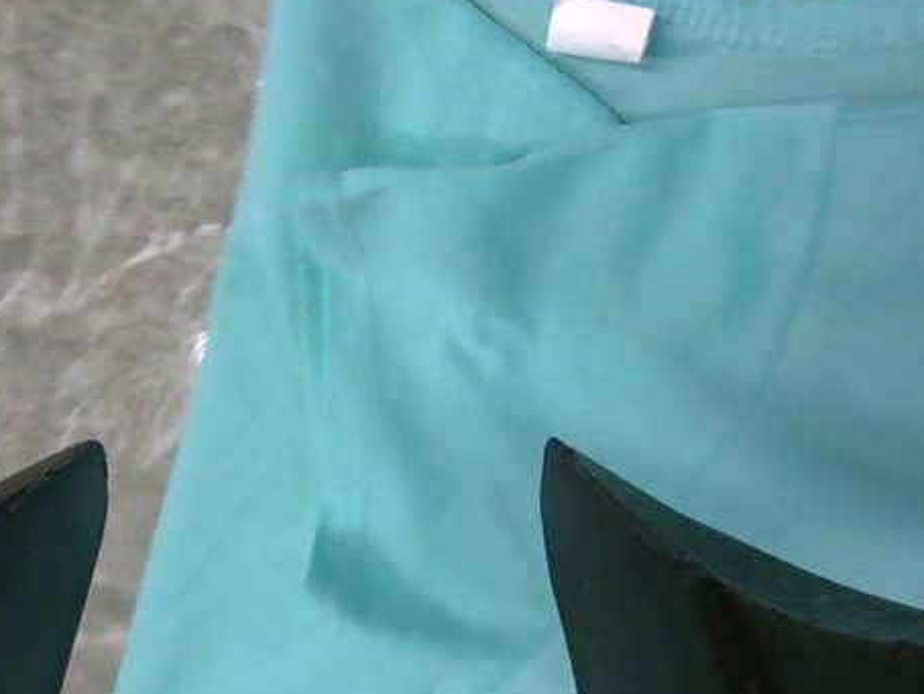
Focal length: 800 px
The lateral correction needed for the small white label is to the right.
The teal-green t-shirt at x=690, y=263 is located 12.2 centimeters from the end effector's fingertips.
Measured along the approach axis, the fingertips are short of the small white label by 11.3 centimeters.
